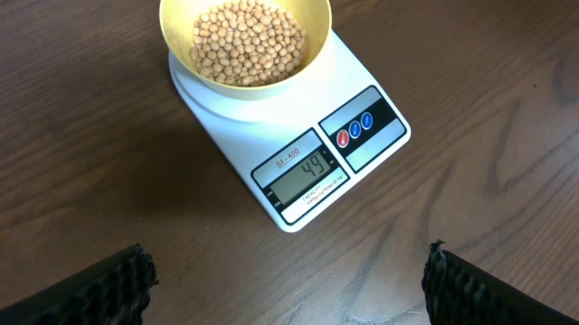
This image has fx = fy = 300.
Is the white digital scale near 226,117 on the gripper's right or left side? -> left
How far forward is the white digital scale near 226,117, measured from the fingertips along where the gripper points? A rough figure will do. -> 0.16 metres
